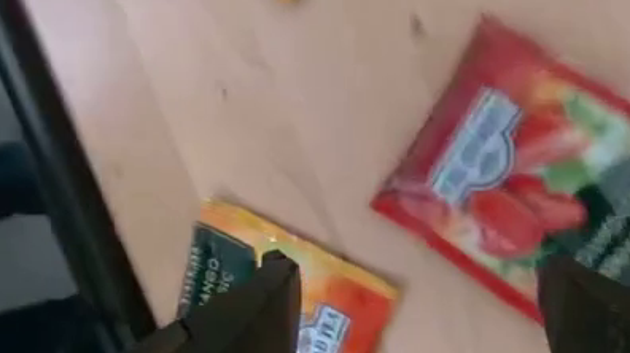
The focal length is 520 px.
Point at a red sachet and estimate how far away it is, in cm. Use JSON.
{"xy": [559, 190], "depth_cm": 13.8}
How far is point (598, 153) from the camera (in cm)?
13.4
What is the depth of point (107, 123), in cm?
19.8
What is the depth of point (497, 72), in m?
0.140
